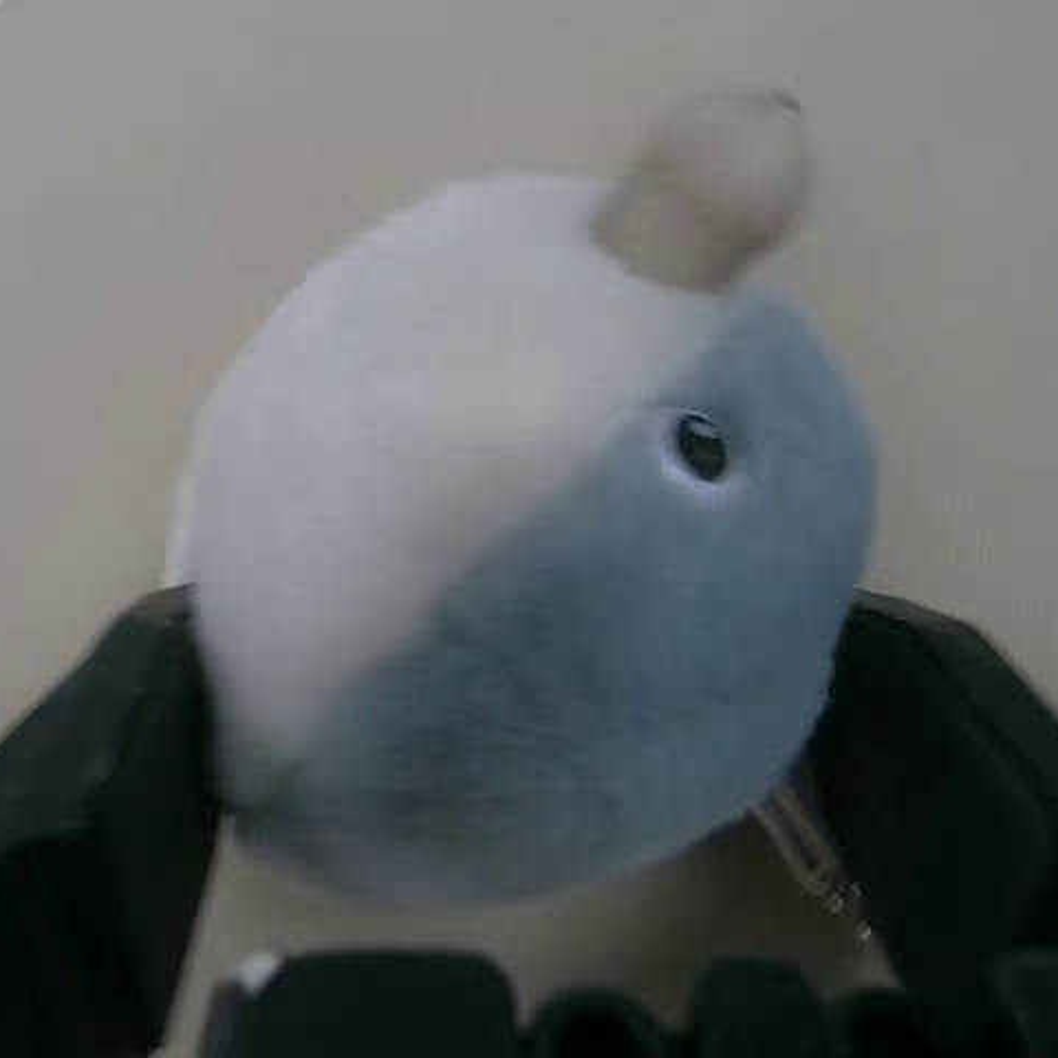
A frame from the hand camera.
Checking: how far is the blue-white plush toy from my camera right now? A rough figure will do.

3 in.

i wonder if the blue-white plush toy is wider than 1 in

Yes.

